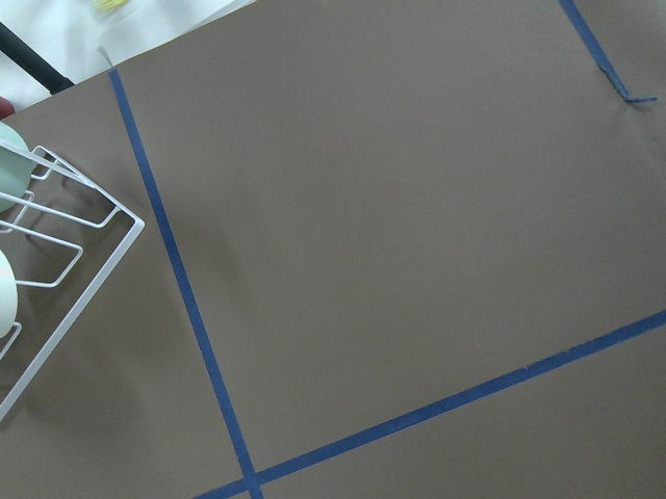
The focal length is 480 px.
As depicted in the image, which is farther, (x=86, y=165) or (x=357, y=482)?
(x=86, y=165)

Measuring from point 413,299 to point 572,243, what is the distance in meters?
0.132

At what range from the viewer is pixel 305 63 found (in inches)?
17.23

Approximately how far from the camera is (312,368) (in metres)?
0.392

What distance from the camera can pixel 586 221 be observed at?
15.07 inches

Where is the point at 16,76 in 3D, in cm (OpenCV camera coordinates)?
(-39.1, -21.7, 59.3)

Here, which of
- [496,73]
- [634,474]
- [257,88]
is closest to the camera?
[634,474]

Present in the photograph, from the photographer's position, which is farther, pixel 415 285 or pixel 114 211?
pixel 114 211

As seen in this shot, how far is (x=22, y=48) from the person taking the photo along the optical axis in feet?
1.694

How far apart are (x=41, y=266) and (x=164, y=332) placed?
135 mm

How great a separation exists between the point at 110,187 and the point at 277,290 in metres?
0.185

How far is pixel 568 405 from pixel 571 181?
0.175m

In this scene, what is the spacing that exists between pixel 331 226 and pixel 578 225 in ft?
0.647

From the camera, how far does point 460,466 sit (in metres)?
0.366

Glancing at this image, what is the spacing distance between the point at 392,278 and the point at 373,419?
0.113 m

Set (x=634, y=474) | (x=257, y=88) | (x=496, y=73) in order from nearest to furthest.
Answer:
(x=634, y=474) → (x=496, y=73) → (x=257, y=88)

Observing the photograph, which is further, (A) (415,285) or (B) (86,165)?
(B) (86,165)

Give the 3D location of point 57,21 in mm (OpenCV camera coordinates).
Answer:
(-345, -289, 602)

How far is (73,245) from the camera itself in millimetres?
418

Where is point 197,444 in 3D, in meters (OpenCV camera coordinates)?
(-0.111, 0.157, 0.395)

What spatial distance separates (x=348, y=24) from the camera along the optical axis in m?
0.439

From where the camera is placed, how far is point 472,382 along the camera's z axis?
375 mm

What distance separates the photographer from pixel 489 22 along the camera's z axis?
42.1 centimetres
